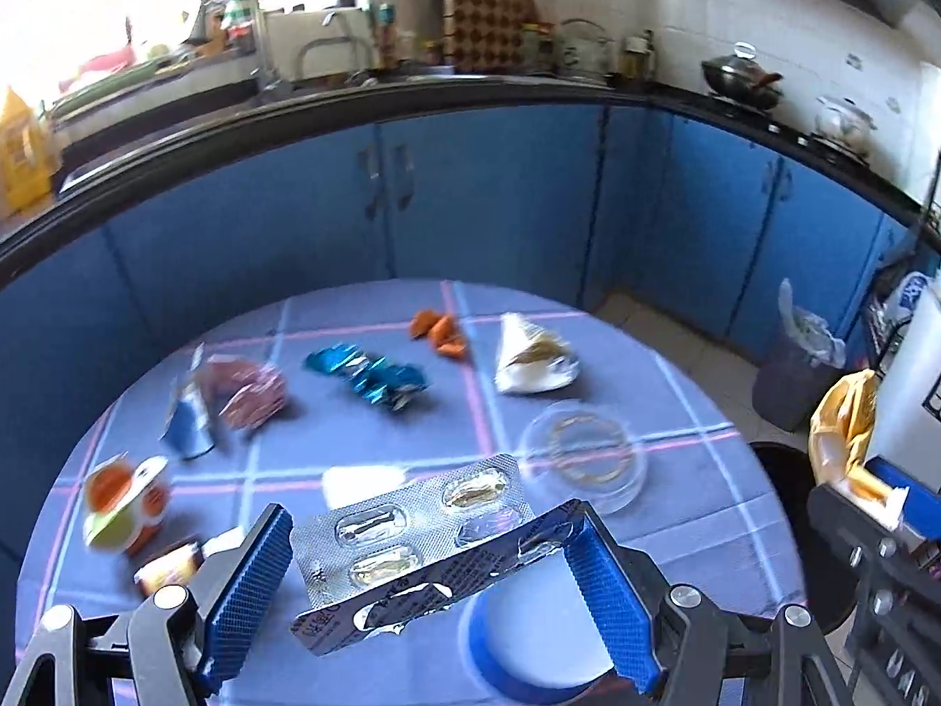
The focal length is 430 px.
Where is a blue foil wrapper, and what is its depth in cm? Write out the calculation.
Pixel: (374, 375)
Edges: (309, 354), (415, 394)
Size in the image = sqrt((415 - 309)**2 + (394 - 354)**2) = 113 px
Actual size ~ 8.4 cm
Depth = focal length * actual size / size in the image = 430 * 8.4 / 113 = 32.0 cm
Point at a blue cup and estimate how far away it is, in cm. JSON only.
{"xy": [534, 646], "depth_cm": 15.1}
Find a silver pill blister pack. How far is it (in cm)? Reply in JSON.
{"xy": [421, 550], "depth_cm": 11.6}
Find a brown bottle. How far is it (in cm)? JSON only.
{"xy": [172, 567], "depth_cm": 18.1}
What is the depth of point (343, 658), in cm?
19.0
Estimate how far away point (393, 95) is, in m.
0.48
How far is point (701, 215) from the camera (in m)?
1.07
